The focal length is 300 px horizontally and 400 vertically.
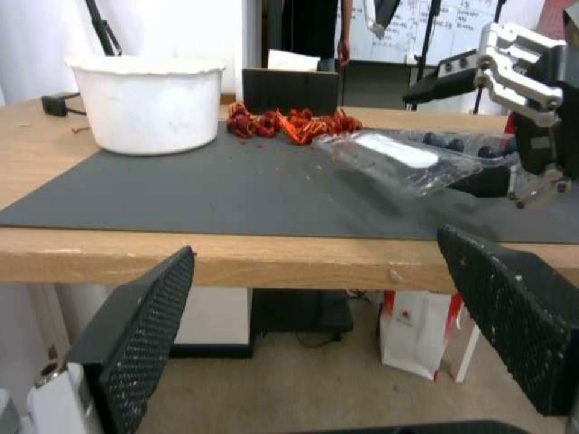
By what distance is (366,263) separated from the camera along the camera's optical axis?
24.6 centimetres

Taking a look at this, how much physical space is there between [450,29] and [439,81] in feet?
9.110

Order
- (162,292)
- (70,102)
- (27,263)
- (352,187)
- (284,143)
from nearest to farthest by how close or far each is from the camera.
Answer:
(162,292), (27,263), (352,187), (284,143), (70,102)

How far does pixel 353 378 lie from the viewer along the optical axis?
3.647 ft

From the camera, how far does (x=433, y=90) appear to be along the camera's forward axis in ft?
0.763

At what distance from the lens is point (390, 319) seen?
1107 millimetres

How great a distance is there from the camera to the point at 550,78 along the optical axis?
0.618ft

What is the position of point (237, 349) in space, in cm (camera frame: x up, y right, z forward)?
(-38.1, -20.2, 113.8)

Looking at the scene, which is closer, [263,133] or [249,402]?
[263,133]

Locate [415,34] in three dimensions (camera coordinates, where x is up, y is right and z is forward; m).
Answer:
(1.166, 1.060, 2.447)

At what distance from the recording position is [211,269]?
0.241 meters

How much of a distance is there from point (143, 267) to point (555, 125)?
319 mm

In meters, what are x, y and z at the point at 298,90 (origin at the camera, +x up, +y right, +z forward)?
(0.227, 0.023, 0.690)

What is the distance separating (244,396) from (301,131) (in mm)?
808

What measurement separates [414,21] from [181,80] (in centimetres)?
257.4

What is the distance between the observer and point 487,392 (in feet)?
3.600

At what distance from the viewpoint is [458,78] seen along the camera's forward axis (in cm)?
21.8

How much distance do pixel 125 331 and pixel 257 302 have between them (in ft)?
4.108

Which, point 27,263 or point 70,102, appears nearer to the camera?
point 27,263

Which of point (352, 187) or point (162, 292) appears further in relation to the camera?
point (352, 187)

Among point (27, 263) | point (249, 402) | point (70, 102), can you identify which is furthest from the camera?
point (249, 402)

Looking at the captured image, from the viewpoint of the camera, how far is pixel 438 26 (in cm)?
243.4

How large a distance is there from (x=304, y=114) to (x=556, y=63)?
42.9 centimetres
